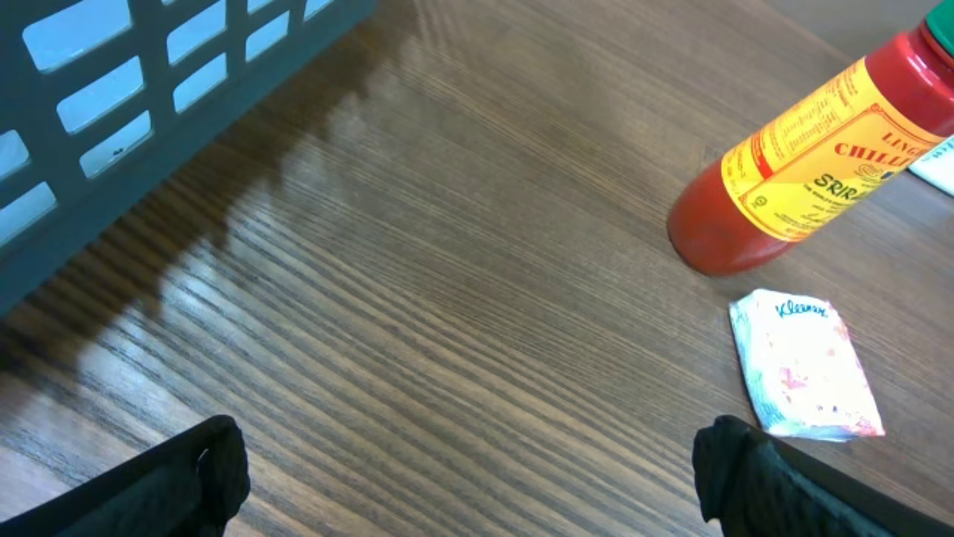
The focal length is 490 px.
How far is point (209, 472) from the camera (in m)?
0.084
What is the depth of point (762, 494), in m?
0.078
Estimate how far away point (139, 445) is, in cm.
15.9
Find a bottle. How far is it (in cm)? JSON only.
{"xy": [872, 120], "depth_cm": 19.1}
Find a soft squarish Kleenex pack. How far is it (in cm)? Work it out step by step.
Position in the image: (810, 393)
Edge pixels: (777, 293), (825, 438)
Span in pixels = √((825 - 777)² + (438 - 293)²) = 153 px
Physical span ≈ 7.5 cm
Distance from the camera = focal length × physical span / span in pixels = 490 × 7.5 / 153 = 24.0 cm
